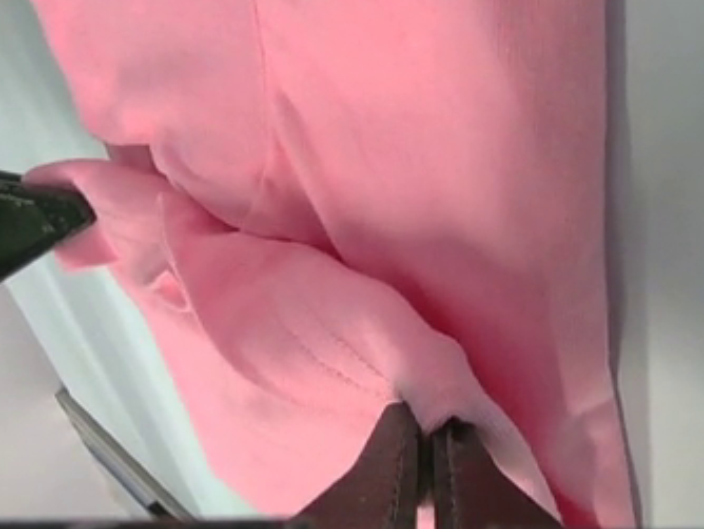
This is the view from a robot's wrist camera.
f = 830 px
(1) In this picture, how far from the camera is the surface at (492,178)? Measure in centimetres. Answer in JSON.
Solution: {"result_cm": 16.3}
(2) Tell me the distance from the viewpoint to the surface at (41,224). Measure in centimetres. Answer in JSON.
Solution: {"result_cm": 29.3}
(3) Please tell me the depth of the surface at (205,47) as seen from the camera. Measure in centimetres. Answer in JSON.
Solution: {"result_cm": 22.4}
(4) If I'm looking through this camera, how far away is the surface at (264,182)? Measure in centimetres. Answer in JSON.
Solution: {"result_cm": 22.0}
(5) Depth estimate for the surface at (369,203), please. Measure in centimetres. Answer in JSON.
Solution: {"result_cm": 18.7}
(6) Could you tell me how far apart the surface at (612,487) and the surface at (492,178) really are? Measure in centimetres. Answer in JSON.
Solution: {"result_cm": 8.0}
